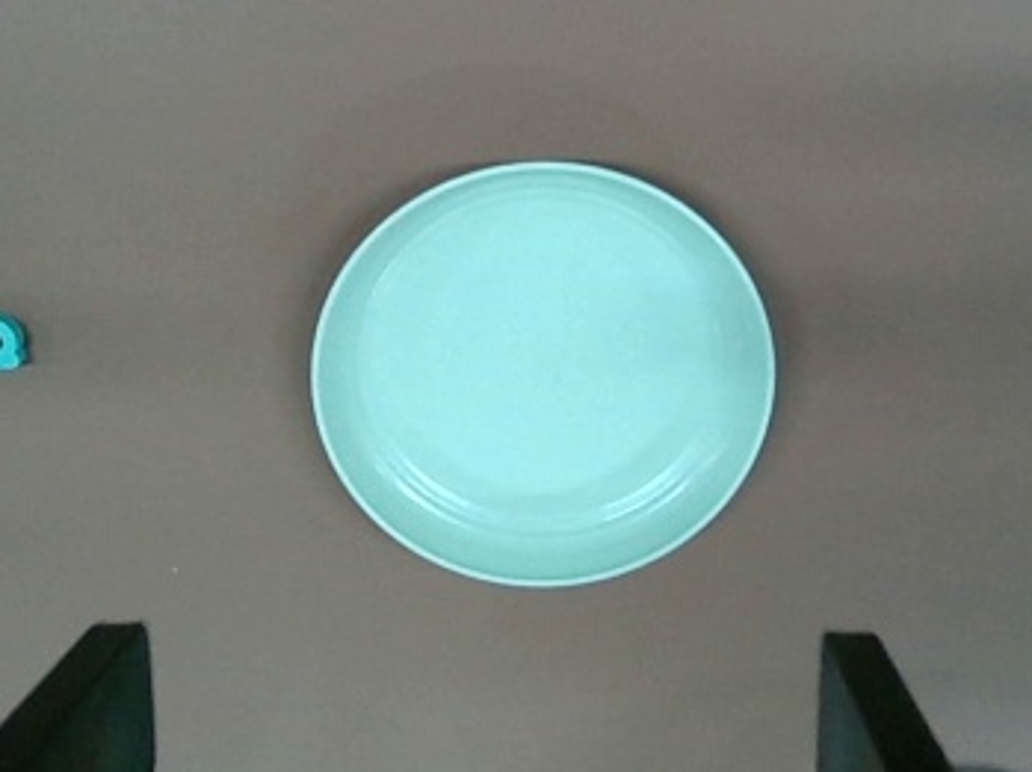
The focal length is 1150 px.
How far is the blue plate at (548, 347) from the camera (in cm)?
49.4
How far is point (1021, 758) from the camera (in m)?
0.581
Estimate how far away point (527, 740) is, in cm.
57.5
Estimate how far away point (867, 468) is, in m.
0.533
